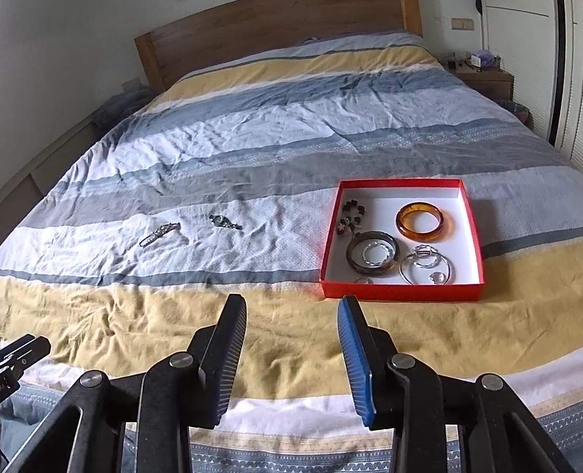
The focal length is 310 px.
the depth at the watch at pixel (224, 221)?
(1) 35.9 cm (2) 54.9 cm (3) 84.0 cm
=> 2
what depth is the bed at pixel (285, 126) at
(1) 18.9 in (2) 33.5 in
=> 2
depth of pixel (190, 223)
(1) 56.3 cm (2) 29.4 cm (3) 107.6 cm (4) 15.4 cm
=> 1
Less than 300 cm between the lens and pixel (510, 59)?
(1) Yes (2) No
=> 1
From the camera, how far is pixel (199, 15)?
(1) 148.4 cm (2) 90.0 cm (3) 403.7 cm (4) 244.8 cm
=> 1
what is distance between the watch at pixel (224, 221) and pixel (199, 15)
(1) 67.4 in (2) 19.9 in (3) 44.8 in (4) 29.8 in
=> 1
